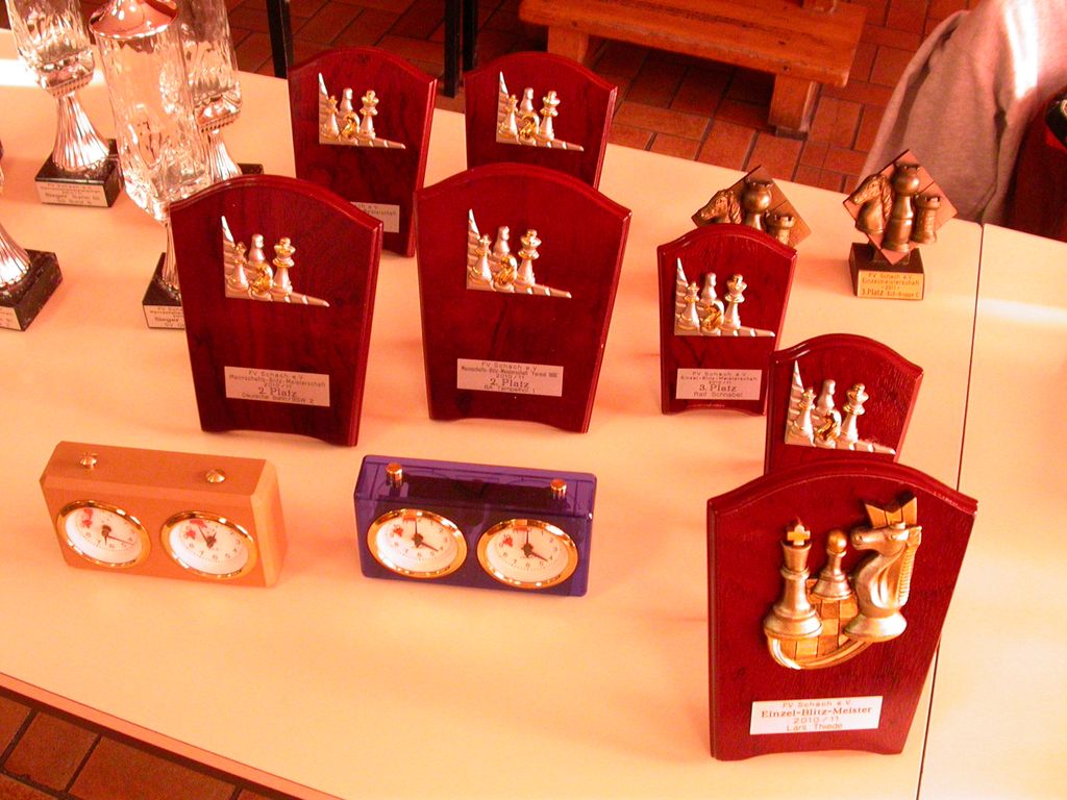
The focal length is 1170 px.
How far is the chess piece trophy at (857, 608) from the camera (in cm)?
83.4
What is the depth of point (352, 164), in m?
1.255
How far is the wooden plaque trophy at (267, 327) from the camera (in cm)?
105.4
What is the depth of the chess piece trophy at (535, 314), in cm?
107.4
